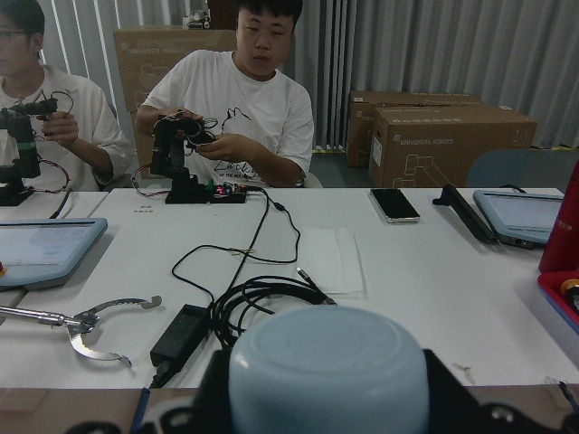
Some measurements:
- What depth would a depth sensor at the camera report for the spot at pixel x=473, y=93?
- 323.1 centimetres
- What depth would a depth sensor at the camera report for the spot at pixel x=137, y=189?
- 110.7 centimetres
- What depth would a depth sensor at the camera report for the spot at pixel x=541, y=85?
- 320.4 centimetres
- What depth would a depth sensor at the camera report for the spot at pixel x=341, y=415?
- 10.2 centimetres
